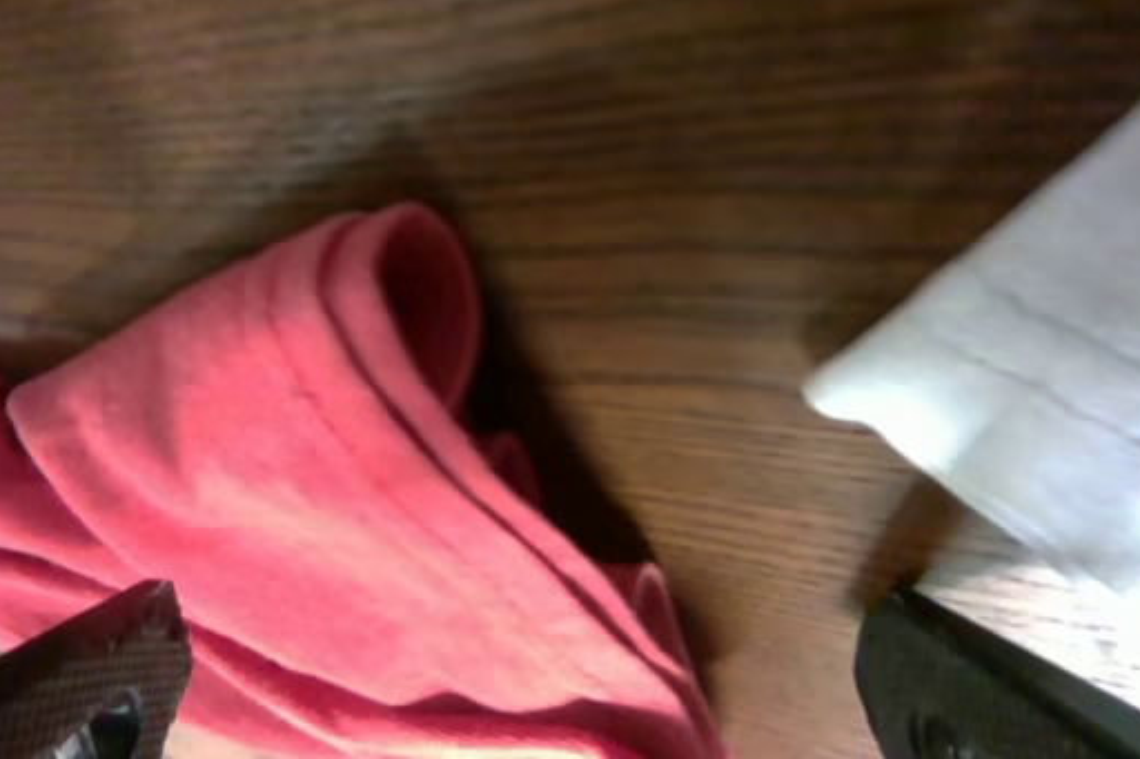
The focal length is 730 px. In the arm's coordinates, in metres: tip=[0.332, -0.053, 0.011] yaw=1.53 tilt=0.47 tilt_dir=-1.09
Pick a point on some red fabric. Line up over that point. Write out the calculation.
Red fabric: at (241, 457)
Going straight down, the gripper lands at: (538, 589)
Gap right in the picture: about -0.044 m
Gap up in the picture: about 0.012 m
Picture right, in the arm's axes = (cos(yaw), sin(yaw)) = (cos(1.53), sin(1.53)) = (0.041, 0.999)
Picture up, in the arm's axes = (-sin(yaw), cos(yaw)) = (-0.999, 0.041)
Move = gap right * picture right + gap up * picture up = -0.044 * (0.041, 0.999) + 0.012 * (-0.999, 0.041) = (-0.014, -0.043) m
Goal = tip + move = (0.332, -0.053) + (-0.014, -0.043) = (0.318, -0.096) m
Distance to move = sqrt((-0.014)^2 + (-0.043)^2) = 0.045 m
Lined up to begin with (within 0.02 m)? 0.045 >= 0.02, so no
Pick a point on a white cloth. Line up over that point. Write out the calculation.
White cloth: at (1047, 379)
Going straight down, the gripper lands at: (538, 589)
Gap right in the picture: about 0.045 m
Gap up in the picture: about 0.043 m
Picture right, in the arm's axes = (cos(yaw), sin(yaw)) = (cos(1.53), sin(1.53)) = (0.041, 0.999)
Picture up, in the arm's axes = (-sin(yaw), cos(yaw)) = (-0.999, 0.041)
Move = gap right * picture right + gap up * picture up = 0.045 * (0.041, 0.999) + 0.043 * (-0.999, 0.041) = (-0.041, 0.047) m
Goal = tip + move = (0.332, -0.053) + (-0.041, 0.047) = (0.291, -0.006) m
Distance to move = sqrt((-0.041)^2 + 0.047^2) = 0.062 m
Lined up to begin with (within 0.02 m)? 0.062 >= 0.02, so no
